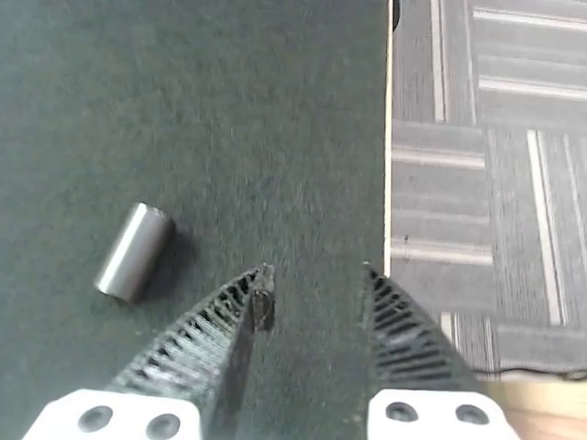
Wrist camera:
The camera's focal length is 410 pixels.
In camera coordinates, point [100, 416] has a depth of 76 millimeters.
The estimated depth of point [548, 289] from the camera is 937 millimeters.
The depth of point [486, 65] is 1141 millimeters.
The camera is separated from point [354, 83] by 205 millimeters.
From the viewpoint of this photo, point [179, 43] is 207 millimeters away.
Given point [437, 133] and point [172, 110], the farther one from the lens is point [437, 133].
